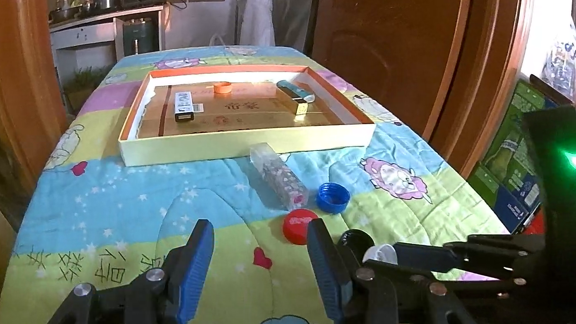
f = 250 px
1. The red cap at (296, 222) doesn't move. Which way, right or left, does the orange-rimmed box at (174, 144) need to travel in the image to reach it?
Right.
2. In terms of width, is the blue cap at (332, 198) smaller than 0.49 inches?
No.
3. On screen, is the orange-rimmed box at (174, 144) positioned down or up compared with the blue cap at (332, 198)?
Up.
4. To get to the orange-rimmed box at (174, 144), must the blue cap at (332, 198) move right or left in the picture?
Left.
